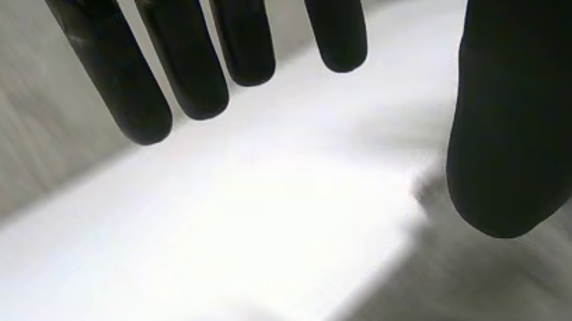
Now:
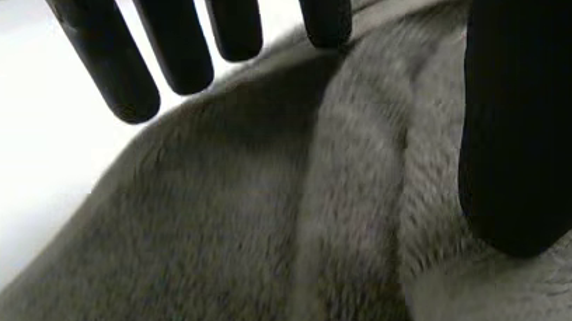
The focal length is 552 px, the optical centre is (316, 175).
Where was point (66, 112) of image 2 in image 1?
[322, 187]
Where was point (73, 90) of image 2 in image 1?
[319, 168]
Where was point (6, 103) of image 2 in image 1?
[278, 184]
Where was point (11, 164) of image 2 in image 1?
[304, 229]
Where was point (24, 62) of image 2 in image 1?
[275, 149]
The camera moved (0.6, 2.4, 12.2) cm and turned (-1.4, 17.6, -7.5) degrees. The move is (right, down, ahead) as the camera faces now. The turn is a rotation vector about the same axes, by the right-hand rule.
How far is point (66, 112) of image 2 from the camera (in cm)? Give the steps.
In image 1: (322, 187)
Lens distortion: small
Corrected for the turn = (322, 187) rotated by (1.4, -17.6, 7.5) degrees = (147, 163)
Parallax in x = 147 - 66 = 81 px
Pixels from centre = 147 - 316 = -169 px
Depth = (focal length · move right - pixels from centre · move ahead) / parallax = (552 · 0.6 - (-169) · 12.2) / 81 = (331.2 - (-2061.8)) / 81 = 2393 / 81 = 29.5 cm
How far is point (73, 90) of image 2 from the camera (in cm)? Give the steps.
In image 1: (319, 168)
Lens distortion: small
Corrected for the turn = (319, 168) rotated by (1.4, -17.6, 7.5) degrees = (147, 143)
Parallax in x = 147 - 73 = 74 px
Pixels from centre = 147 - 316 = -169 px
Depth = (focal length · move right - pixels from centre · move ahead) / parallax = (552 · 0.6 - (-169) · 12.2) / 74 = (331.2 - (-2061.8)) / 74 = 2393 / 74 = 32.3 cm
